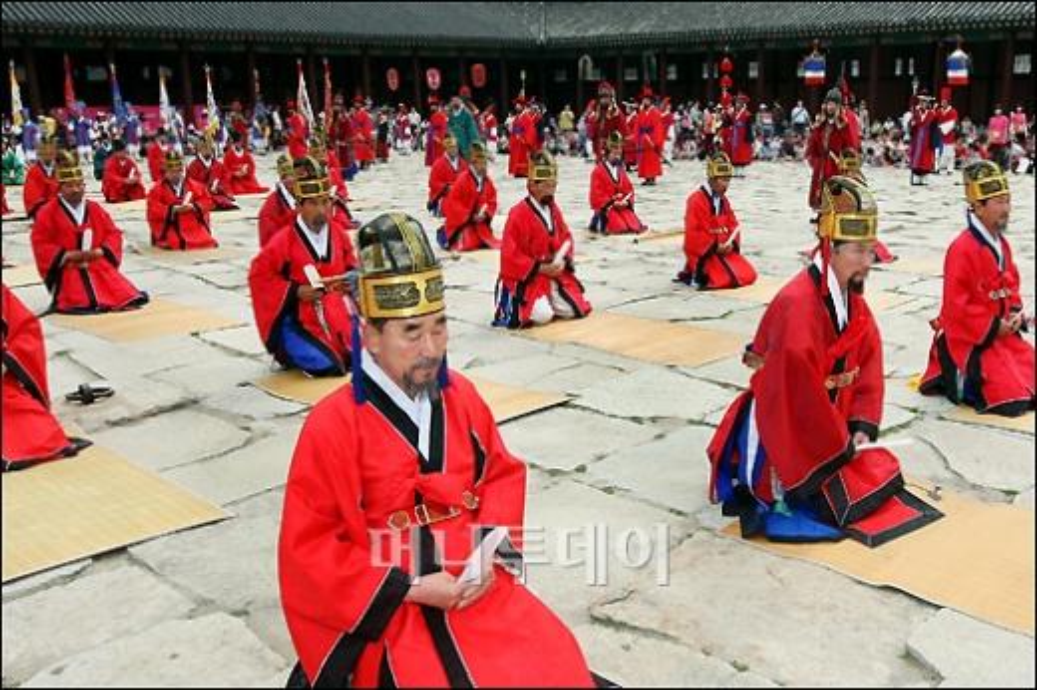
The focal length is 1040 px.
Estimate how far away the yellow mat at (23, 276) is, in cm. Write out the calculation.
Opposite edges: (2, 279), (38, 273)
True span: about 35.8 cm
Apparent span = sqrt((38 - 2)^2 + (279 - 273)^2) = 36 px
Distance from the camera = focal length * true span / apparent span = 1040 * 35.8 / 36 = 1034.2 cm
